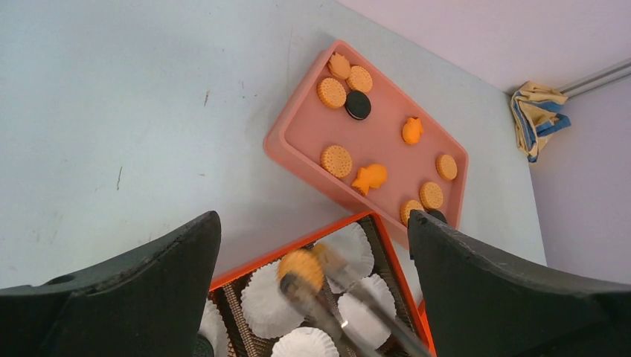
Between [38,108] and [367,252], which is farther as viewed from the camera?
[367,252]

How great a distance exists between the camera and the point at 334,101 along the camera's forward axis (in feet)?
1.559

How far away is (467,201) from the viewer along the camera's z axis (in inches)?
24.70

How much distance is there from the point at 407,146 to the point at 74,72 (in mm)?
468

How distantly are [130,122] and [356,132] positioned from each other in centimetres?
30.4

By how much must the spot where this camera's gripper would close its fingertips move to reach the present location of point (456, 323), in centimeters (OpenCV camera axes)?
(4.5, 2.7, -5.0)

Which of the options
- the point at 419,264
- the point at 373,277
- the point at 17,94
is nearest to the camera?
the point at 419,264

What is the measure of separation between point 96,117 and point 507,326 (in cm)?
39.2

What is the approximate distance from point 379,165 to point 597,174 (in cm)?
59.9

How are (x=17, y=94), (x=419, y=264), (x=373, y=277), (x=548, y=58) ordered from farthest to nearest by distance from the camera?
(x=548, y=58) > (x=373, y=277) > (x=17, y=94) > (x=419, y=264)

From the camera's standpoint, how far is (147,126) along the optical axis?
0.357 metres

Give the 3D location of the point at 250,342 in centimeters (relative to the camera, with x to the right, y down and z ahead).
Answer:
(-6.7, 16.4, 32.1)

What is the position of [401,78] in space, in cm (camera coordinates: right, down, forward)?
(16.2, -19.5, 61.5)

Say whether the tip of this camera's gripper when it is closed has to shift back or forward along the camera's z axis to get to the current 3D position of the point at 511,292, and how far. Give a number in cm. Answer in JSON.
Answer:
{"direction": "back", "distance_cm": 7.9}

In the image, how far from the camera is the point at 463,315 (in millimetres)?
94

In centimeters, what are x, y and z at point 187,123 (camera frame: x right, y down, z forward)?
(-15.5, -6.7, 38.1)

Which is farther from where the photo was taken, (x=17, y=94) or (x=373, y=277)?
(x=373, y=277)

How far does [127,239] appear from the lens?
320mm

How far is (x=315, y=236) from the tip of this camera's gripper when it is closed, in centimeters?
23.2

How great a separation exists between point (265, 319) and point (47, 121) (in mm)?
303

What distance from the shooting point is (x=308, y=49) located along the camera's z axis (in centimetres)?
51.0

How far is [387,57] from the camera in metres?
0.607

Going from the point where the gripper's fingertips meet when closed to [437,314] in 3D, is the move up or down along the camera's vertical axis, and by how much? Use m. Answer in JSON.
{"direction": "down", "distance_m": 0.031}

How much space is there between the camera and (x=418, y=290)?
0.506m

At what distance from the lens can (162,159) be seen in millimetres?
356

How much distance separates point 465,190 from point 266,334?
0.472m

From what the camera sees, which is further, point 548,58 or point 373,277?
point 548,58
